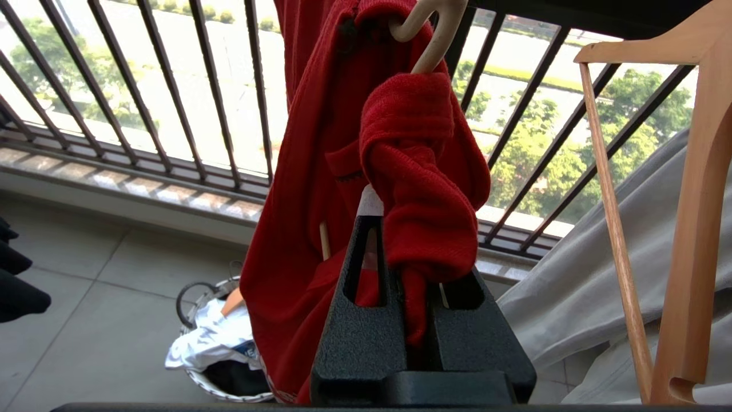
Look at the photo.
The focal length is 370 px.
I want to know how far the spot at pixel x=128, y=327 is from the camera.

122.1 centimetres

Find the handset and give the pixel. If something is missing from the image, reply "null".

null

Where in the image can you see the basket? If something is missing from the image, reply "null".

x=213, y=384

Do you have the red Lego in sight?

no

